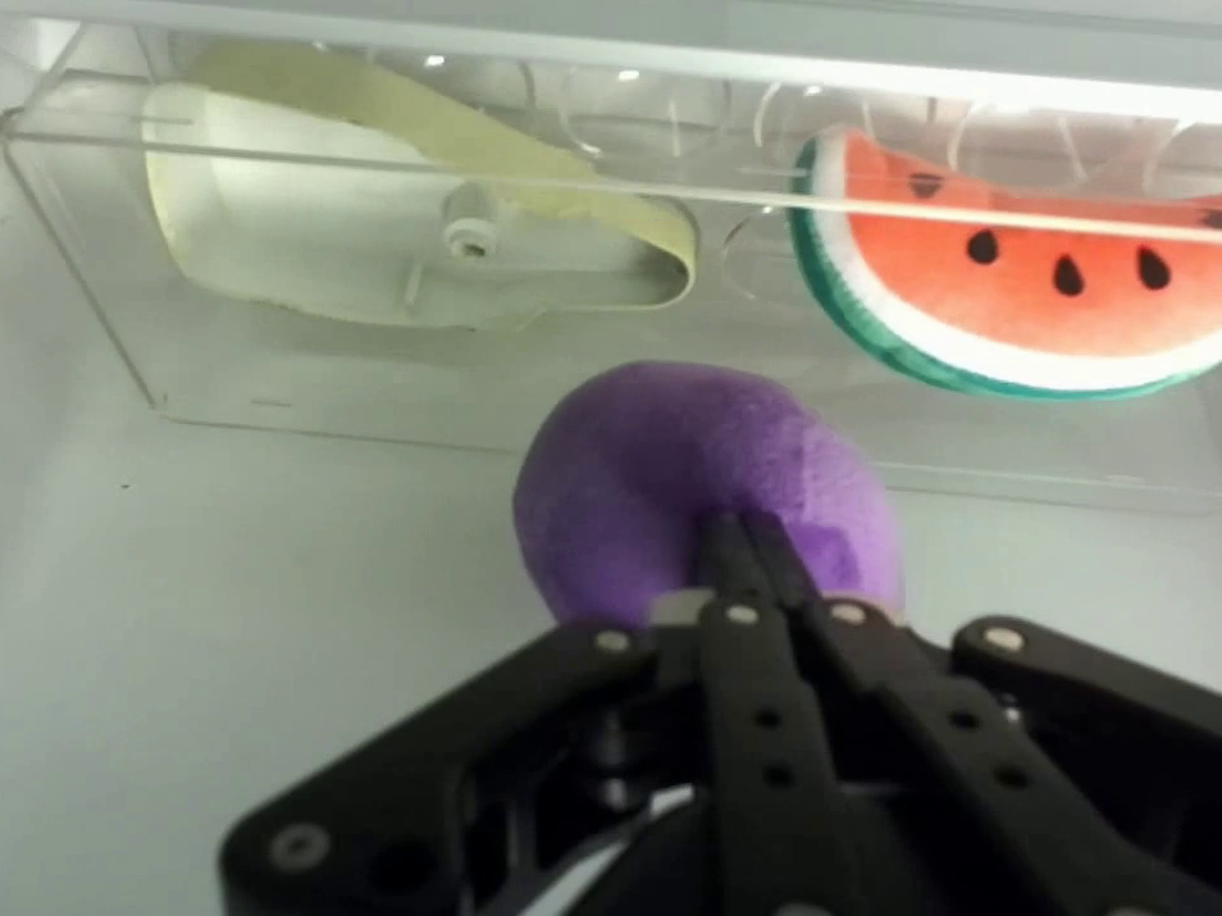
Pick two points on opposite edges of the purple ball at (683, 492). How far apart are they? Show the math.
Real size: about 7.0 cm
Edge pixels: (514, 501), (880, 483)
Size in pixels = sqrt((880 - 514)^2 + (501 - 483)^2) = 366 px
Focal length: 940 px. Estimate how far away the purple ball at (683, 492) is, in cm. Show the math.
Distance from the camera = focal length * real size / size in pixels = 940 * 7.0 / 366 = 18.0 cm
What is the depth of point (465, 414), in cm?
30.1
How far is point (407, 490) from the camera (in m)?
0.292
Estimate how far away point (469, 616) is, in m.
0.272
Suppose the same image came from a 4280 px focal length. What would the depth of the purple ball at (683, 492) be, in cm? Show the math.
Distance from the camera = focal length * real size / size in pixels = 4280 * 7.0 / 366 = 81.9 cm
